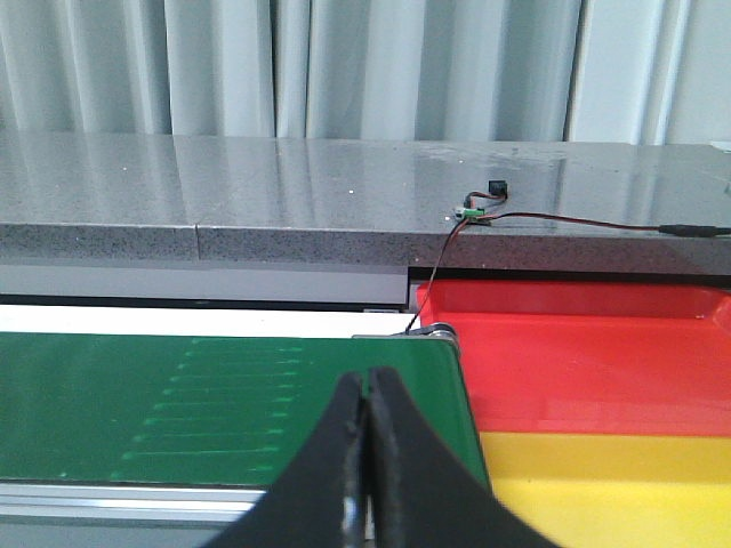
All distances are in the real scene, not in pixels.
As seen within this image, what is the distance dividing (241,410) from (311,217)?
0.318 m

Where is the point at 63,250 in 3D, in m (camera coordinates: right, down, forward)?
(-0.314, -0.011, 0.597)

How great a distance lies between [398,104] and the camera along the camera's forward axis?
3.704 ft

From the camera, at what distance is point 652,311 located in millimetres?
594

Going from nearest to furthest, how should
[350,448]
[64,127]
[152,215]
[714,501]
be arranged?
[350,448] → [714,501] → [152,215] → [64,127]

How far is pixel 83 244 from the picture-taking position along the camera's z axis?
0.594m

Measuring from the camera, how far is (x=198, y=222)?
0.598 metres

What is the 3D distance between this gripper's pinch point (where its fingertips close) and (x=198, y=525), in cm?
21.2

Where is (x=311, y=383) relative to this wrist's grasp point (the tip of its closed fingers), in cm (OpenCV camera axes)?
(-3.5, 4.6, 24.4)

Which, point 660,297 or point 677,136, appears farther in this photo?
point 677,136

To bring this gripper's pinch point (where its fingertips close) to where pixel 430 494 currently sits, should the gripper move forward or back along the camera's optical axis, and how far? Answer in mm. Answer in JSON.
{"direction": "back", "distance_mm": 46}

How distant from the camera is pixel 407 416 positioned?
91 millimetres

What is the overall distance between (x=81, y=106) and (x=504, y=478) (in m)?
1.120

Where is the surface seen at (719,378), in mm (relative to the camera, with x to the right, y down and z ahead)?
(309, 102, 491)

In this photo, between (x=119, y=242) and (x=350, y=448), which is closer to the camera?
(x=350, y=448)

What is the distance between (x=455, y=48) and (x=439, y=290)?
69.0 centimetres

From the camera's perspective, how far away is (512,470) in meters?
0.378

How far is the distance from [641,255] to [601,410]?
194 mm

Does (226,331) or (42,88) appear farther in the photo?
(42,88)

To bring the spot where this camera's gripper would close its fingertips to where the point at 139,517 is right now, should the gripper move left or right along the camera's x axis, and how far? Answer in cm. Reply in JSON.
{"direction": "left", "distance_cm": 11.3}

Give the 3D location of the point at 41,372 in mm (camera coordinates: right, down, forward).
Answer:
(-209, 73, 370)

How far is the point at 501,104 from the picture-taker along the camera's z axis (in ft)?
3.709

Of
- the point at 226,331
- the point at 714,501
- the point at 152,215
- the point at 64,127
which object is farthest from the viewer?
the point at 64,127

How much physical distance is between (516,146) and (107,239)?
0.762m

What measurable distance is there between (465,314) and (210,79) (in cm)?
80.4

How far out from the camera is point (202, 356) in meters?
0.389

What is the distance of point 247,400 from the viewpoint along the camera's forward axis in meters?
0.343
